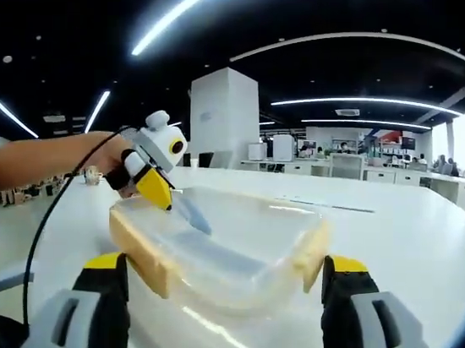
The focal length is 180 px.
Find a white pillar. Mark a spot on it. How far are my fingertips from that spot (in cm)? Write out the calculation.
Where the fingertips would meet: pixel (240, 253), depth ≈ 12.8 cm
White pillar: pixel (224, 95), depth ≈ 299.9 cm
Ahead = object depth - fingertip depth = 299.9 - 12.8 = 287.1 cm
Right of the fingertips ≈ -3.1 cm
Down from the fingertips ≈ -161.3 cm
Distance = √(ahead² + right² + down²) = √(287.1² + (-3.1)² + (-161.3)²) = 329.3 cm
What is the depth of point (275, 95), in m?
4.416
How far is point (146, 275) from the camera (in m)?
0.082
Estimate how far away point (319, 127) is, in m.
5.175
